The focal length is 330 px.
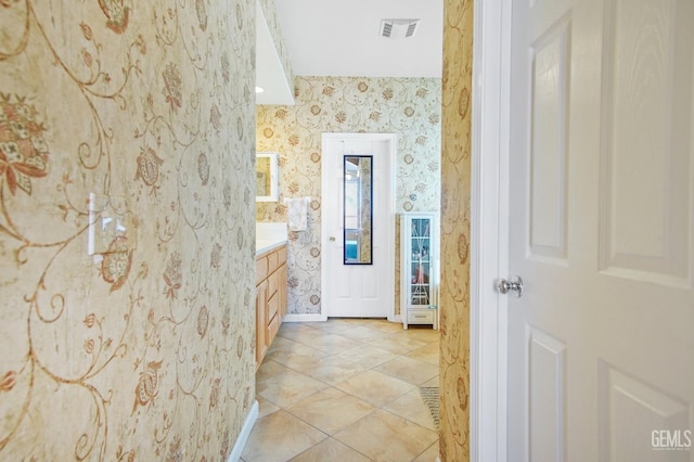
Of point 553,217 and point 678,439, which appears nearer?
point 678,439

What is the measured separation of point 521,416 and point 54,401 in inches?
44.9

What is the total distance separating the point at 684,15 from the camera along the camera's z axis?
21.8 inches

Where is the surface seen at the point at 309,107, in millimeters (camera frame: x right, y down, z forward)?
(-428, -1407, 3812)

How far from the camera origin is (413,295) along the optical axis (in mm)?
3682

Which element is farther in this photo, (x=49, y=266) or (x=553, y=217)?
(x=553, y=217)

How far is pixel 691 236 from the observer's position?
1.81 ft

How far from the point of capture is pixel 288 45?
122 inches

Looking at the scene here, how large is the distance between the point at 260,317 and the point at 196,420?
1.27 m

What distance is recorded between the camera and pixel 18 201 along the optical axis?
475 millimetres

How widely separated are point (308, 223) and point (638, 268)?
336 cm

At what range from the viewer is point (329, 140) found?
12.6 ft

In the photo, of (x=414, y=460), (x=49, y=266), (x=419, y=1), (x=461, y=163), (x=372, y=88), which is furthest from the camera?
(x=372, y=88)

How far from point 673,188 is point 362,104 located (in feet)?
11.7

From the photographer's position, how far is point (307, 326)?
3641mm

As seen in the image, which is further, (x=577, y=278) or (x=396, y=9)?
(x=396, y=9)

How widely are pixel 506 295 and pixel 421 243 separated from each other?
2618mm

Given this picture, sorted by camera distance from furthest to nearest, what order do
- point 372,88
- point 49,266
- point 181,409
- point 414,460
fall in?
point 372,88
point 414,460
point 181,409
point 49,266

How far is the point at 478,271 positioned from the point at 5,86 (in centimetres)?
115

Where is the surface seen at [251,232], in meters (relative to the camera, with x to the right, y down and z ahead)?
(-0.53, 0.01, 1.85)

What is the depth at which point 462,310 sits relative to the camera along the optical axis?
1.23 metres

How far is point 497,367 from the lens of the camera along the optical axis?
1.08 metres

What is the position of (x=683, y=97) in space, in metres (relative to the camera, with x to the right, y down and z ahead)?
(0.56, -0.22, 0.56)
